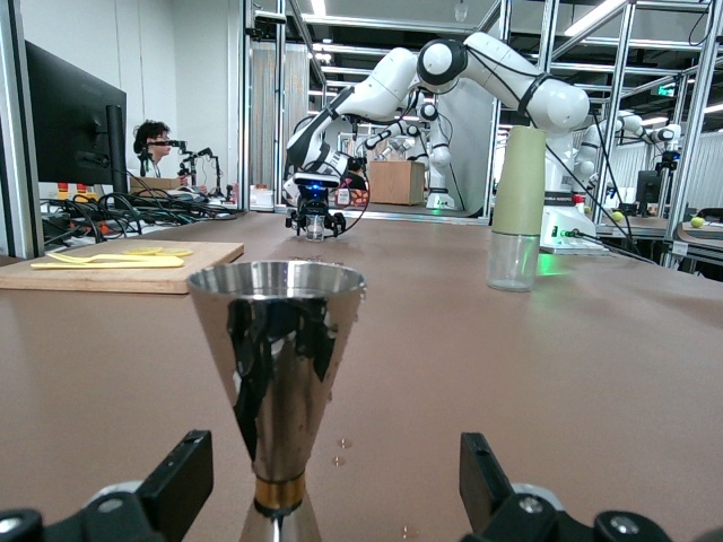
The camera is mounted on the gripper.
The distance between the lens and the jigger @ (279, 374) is 105 millimeters.
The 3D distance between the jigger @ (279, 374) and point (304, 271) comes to 40 millimeters.
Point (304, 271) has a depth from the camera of 135 millimeters.
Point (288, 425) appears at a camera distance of 113 millimeters.
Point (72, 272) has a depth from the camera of 534 millimeters.
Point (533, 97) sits 1029 millimeters from the camera.
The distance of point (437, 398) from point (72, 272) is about 480 millimeters.
